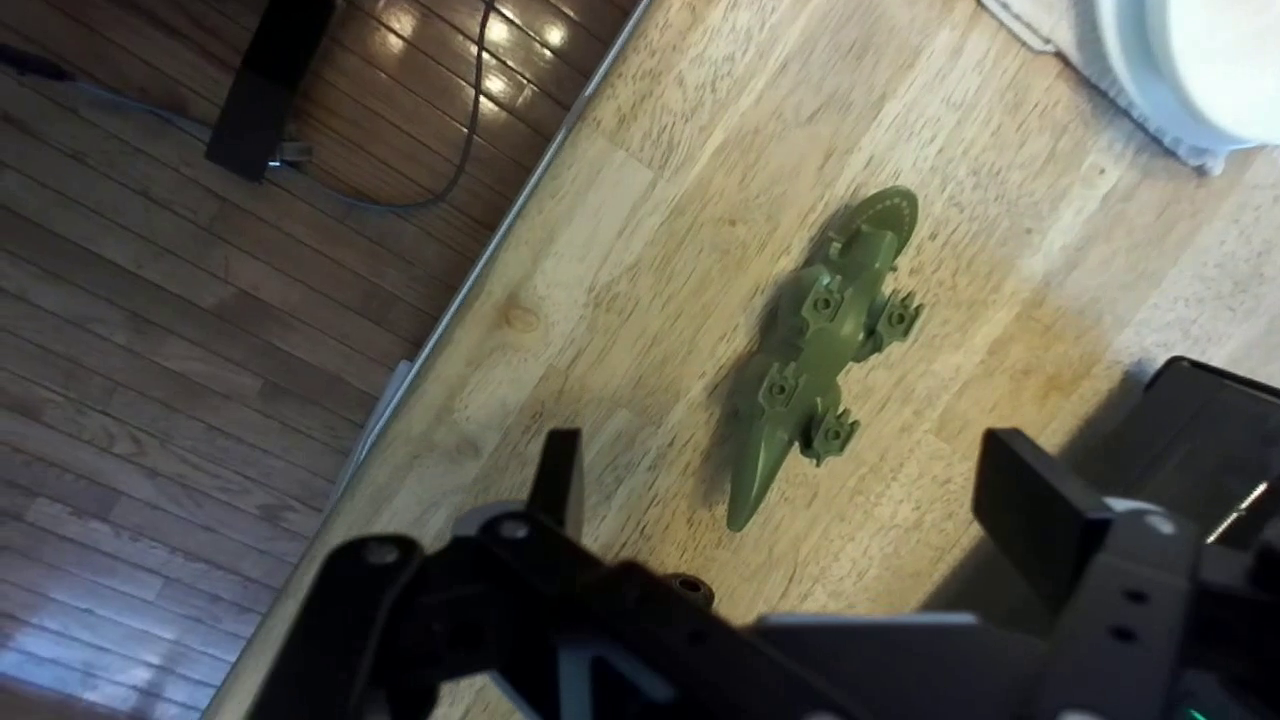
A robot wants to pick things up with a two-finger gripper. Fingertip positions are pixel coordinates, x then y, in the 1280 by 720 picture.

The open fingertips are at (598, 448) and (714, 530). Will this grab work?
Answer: No

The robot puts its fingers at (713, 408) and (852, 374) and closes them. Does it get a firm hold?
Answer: Yes

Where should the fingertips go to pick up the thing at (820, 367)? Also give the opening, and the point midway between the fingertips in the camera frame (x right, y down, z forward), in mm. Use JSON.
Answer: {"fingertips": [[734, 329], [859, 381]], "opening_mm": 68, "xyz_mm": [69, -4, 332]}

